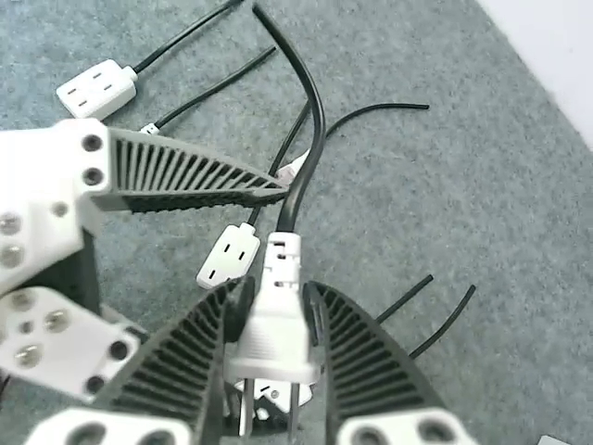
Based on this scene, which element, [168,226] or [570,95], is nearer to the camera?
[168,226]

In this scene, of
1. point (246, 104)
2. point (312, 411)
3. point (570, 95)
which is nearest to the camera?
point (312, 411)

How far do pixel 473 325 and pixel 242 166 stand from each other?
269 mm

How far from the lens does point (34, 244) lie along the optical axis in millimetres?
112

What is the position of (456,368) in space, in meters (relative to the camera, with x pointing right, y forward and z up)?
(0.117, 0.326, -0.113)

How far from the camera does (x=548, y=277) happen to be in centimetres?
36.5

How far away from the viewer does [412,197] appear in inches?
14.18

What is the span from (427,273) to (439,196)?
0.070 metres

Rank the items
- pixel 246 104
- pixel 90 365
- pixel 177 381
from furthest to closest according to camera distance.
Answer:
pixel 246 104 → pixel 90 365 → pixel 177 381

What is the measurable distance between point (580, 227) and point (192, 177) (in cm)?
38.2

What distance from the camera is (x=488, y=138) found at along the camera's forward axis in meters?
0.394

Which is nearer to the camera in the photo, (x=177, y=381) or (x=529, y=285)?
(x=177, y=381)

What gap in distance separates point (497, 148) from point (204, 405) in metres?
0.386

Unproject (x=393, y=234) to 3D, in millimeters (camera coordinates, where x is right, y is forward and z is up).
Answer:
(73, 347, -9)

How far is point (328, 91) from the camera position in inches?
14.70

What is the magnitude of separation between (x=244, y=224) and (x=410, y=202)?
0.143m

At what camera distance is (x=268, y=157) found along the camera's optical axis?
34.6 centimetres

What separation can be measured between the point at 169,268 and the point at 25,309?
0.205 metres

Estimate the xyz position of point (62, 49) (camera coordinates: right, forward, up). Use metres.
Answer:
(-0.196, 0.338, 0.140)

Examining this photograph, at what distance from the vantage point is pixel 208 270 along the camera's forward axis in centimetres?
30.0

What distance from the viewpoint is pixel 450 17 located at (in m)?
0.427

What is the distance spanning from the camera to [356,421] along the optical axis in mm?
76

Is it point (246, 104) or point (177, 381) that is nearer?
point (177, 381)
